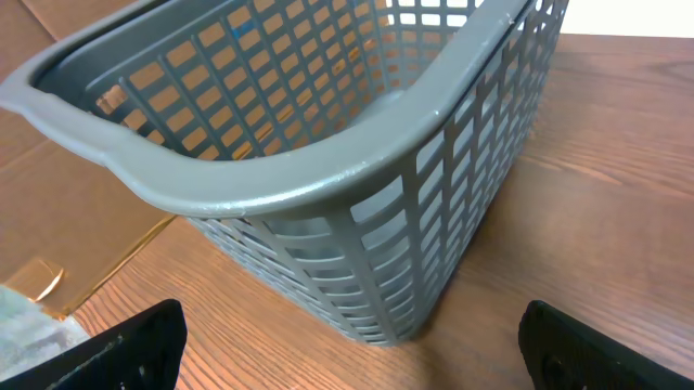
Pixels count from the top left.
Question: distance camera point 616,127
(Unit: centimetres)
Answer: I'd say 44.0 cm.

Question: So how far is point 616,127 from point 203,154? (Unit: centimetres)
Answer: approx 49.6 cm

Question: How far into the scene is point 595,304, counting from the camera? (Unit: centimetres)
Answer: I'd estimate 30.6 cm.

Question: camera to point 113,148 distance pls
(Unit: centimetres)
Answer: I'd say 13.6 cm.

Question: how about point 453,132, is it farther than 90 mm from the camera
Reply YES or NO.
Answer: YES.

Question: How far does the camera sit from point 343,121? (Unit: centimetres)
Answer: The camera is 52.3 cm from point 343,121.

